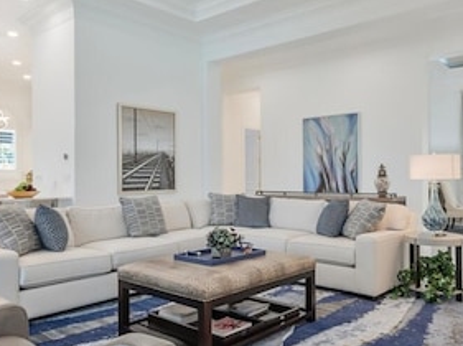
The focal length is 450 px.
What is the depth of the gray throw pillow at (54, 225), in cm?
375.0
